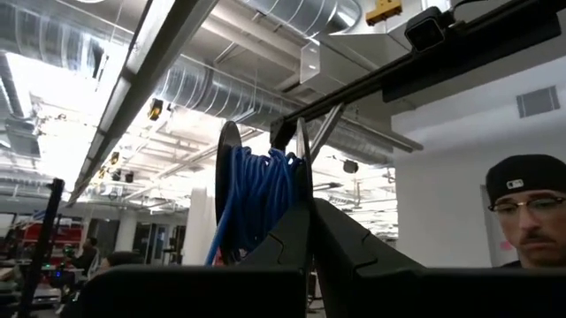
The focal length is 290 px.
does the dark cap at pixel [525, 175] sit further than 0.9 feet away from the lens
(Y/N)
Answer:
Y
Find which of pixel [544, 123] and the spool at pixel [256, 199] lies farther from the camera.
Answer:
Pixel [544, 123]
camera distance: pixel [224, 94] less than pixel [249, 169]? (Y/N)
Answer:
N
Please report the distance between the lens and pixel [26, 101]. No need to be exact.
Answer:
11 feet
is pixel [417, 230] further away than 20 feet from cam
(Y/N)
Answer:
N
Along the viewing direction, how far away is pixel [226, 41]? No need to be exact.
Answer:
8 feet
